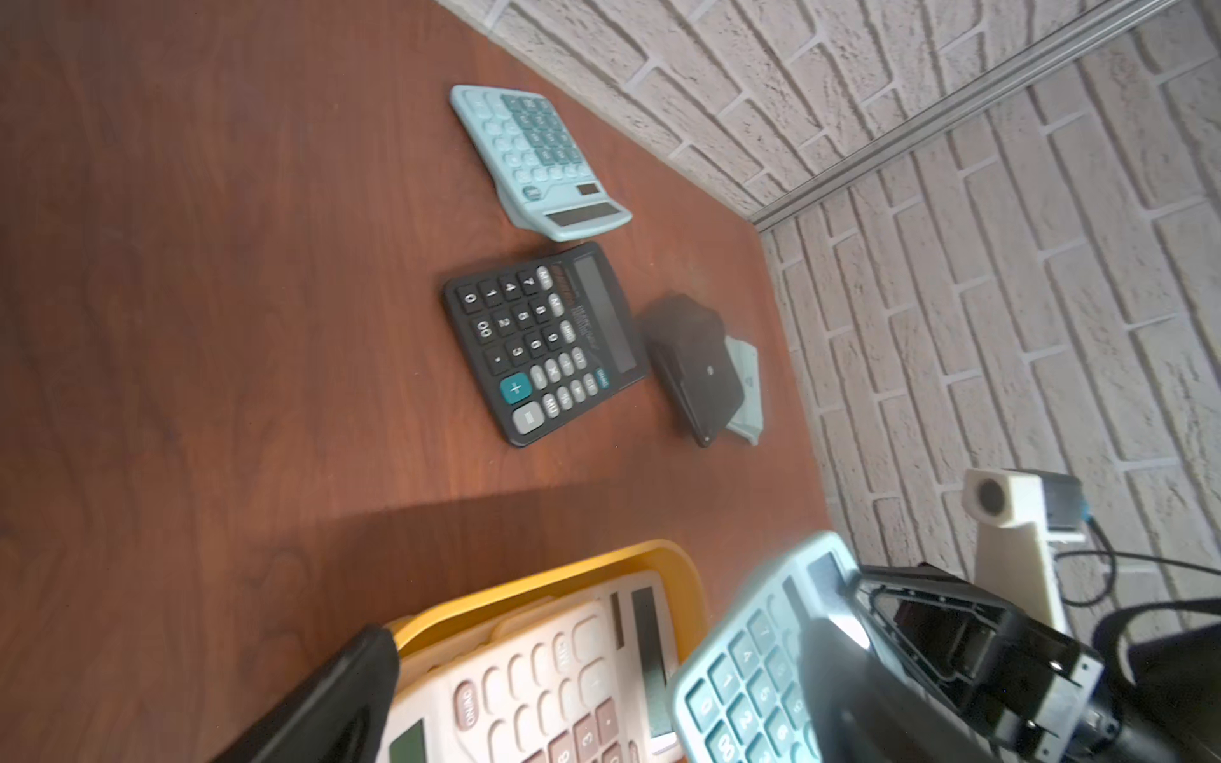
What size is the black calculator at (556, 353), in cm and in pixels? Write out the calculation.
Real size ≈ 11.6 cm
Endpoints: (518, 264), (582, 412)
Size in pixels = √((582 - 518)² + (412 - 264)²) = 161 px
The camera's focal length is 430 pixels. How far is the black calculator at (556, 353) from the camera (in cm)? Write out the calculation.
Depth = focal length · real size / size in pixels = 430 · 11.6 / 161 = 31.0 cm
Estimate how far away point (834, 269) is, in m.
0.75
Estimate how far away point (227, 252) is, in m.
0.22
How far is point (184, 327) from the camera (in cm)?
19.7
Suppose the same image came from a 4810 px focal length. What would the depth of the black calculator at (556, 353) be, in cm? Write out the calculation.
Depth = focal length · real size / size in pixels = 4810 · 11.6 / 161 = 346.6 cm
